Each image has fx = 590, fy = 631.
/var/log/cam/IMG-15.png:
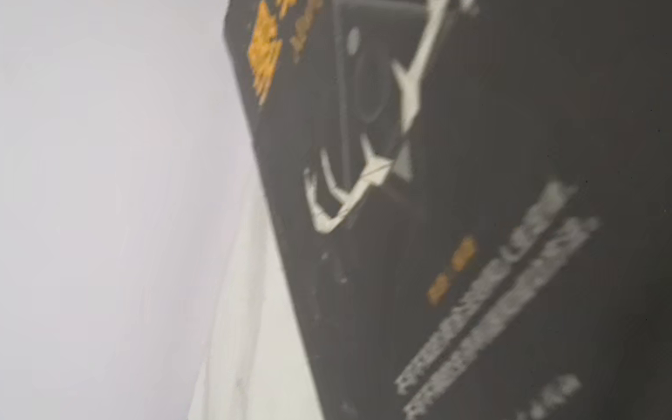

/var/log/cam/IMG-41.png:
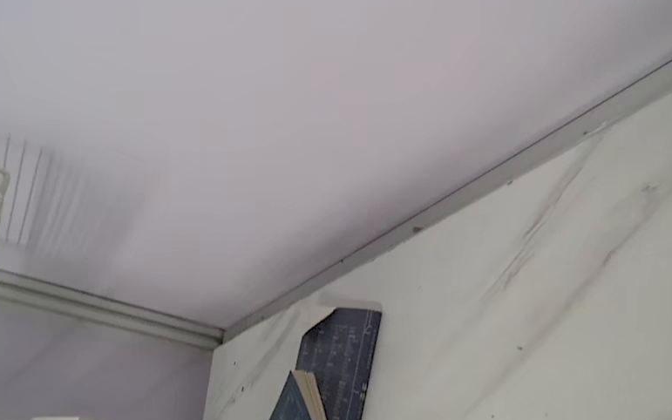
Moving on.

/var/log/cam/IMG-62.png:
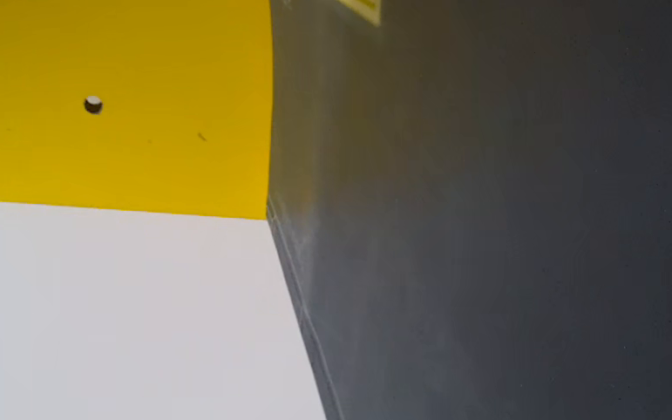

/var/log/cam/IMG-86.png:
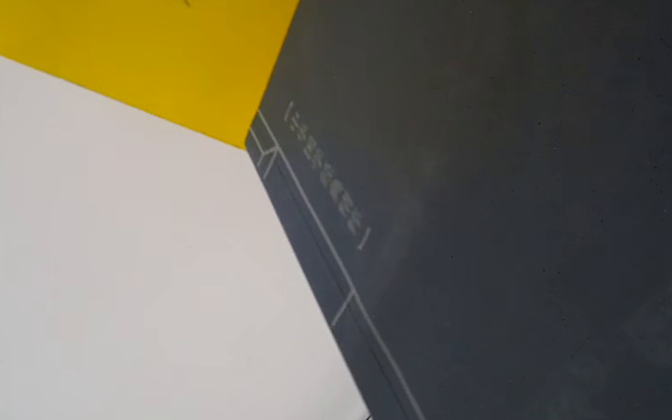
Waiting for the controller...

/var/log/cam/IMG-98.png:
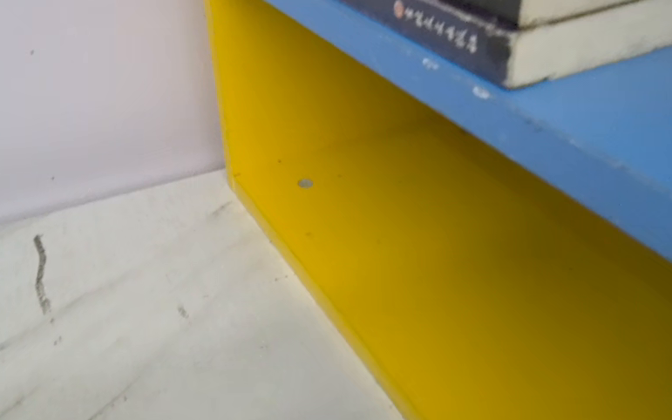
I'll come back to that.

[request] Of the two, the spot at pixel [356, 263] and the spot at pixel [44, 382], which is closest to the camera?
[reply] The spot at pixel [44, 382]
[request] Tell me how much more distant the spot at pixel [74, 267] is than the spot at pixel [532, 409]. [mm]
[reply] 87 mm
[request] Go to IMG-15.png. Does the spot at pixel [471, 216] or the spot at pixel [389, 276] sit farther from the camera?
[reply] The spot at pixel [389, 276]
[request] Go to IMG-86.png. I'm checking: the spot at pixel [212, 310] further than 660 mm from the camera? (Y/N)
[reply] N
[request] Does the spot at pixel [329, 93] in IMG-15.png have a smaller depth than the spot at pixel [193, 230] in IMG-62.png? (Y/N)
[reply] Y
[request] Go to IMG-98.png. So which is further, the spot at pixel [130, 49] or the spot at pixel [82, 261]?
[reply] The spot at pixel [130, 49]
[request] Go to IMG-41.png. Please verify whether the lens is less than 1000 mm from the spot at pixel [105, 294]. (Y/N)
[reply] Y
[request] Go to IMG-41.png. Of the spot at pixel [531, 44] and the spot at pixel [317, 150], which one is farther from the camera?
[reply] The spot at pixel [317, 150]
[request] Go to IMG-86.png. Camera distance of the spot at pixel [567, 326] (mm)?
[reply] 69 mm
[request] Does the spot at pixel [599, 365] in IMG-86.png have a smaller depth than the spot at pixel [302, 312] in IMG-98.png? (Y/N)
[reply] Y
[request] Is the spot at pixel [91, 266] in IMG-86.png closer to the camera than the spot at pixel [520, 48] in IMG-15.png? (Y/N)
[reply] N
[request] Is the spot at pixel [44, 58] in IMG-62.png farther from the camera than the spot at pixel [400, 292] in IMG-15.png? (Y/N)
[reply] Y
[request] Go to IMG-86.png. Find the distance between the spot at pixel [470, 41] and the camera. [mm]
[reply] 91 mm
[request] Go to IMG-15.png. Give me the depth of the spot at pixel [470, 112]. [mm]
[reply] 99 mm
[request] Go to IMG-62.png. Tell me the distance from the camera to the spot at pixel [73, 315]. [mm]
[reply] 306 mm
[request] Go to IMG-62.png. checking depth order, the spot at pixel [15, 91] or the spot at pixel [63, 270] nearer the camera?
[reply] The spot at pixel [15, 91]
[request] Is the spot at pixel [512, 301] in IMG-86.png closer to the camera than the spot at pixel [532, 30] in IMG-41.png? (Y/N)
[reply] Y
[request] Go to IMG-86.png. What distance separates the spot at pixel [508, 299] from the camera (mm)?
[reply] 78 mm
